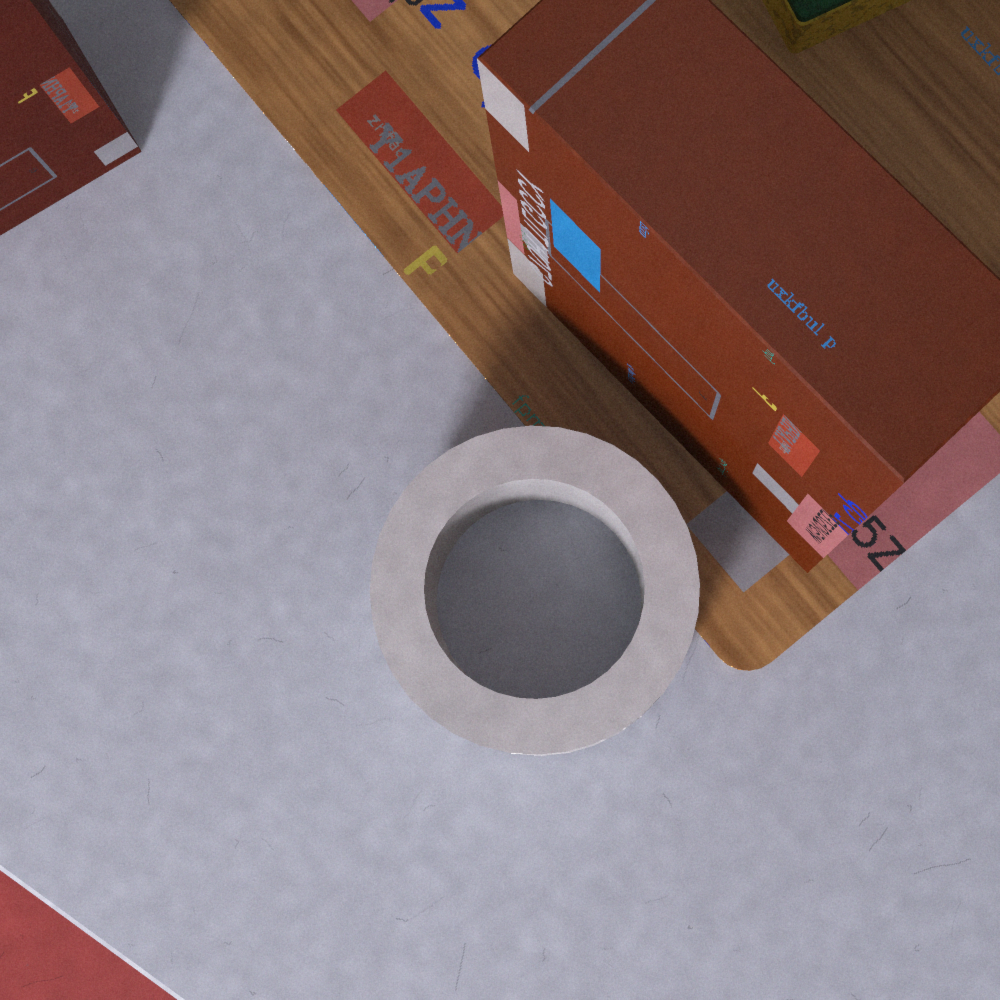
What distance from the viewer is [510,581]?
64.8 centimetres

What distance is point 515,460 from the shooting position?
0.604 meters

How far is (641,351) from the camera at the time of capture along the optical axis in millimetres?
579

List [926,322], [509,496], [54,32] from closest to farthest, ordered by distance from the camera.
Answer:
[926,322], [54,32], [509,496]

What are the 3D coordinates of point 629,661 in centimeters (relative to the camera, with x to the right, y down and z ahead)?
(4.4, 5.5, 59.2)

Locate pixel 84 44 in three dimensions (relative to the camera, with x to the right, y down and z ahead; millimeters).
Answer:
(-165, -181, 691)

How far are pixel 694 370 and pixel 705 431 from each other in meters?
0.061

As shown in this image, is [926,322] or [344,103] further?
[344,103]

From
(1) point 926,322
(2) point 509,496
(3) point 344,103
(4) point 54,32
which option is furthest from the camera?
(3) point 344,103

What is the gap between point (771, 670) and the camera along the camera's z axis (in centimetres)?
63.8

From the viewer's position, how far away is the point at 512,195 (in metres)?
0.557

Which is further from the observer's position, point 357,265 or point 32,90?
point 357,265

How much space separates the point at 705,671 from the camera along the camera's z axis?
2.098ft

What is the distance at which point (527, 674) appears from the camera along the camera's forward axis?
643 mm

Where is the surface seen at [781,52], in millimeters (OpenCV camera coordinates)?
(109, -173, 672)

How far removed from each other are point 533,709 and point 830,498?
13.5 centimetres

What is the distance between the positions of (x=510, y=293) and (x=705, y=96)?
21.5cm

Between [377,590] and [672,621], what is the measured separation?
10.2 cm

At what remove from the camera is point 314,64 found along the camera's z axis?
0.682 metres

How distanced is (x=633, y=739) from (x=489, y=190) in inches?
8.52

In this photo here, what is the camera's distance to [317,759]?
2.108ft

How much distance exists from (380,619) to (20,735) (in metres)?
0.155
